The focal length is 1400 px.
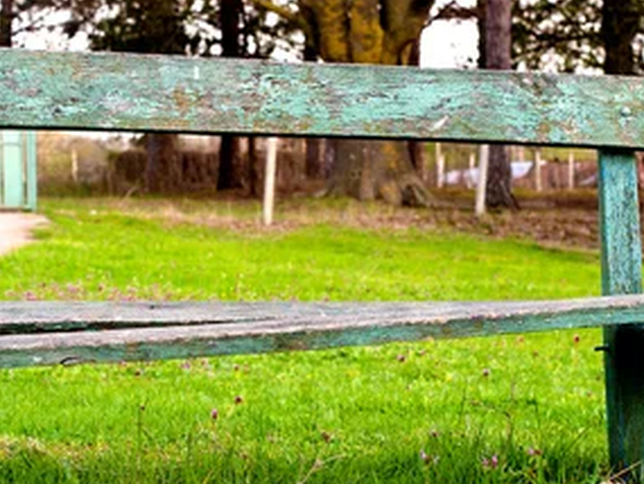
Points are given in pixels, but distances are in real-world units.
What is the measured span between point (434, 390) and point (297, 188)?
24650 millimetres

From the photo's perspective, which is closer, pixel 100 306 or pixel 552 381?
pixel 100 306

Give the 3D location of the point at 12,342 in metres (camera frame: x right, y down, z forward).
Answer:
(-0.71, 0.23, 3.14)

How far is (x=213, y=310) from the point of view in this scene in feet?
12.7

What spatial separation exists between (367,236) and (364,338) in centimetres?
1462

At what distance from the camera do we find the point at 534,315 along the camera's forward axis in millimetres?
3553

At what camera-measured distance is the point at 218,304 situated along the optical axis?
405cm

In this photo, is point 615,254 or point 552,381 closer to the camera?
point 615,254

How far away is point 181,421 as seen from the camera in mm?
5294

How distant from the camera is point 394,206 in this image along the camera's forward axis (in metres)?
21.7

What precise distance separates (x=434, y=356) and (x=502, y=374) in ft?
2.57

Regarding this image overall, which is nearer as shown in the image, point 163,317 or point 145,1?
point 163,317

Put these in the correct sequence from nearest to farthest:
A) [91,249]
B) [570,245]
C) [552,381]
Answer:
1. [552,381]
2. [91,249]
3. [570,245]

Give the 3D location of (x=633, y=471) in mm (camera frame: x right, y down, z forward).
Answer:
(916, 677, 4235)

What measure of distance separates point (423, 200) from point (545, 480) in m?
18.3

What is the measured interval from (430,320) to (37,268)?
932 centimetres

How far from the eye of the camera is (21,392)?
6.24 m

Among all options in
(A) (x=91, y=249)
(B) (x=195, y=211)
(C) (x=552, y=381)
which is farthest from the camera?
(B) (x=195, y=211)

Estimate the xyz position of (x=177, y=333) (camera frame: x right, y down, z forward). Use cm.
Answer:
(-34, 21, 326)

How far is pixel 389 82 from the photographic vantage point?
4077mm

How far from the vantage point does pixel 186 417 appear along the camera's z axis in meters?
5.44

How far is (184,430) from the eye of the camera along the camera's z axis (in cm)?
504

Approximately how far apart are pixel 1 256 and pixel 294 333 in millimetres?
10547
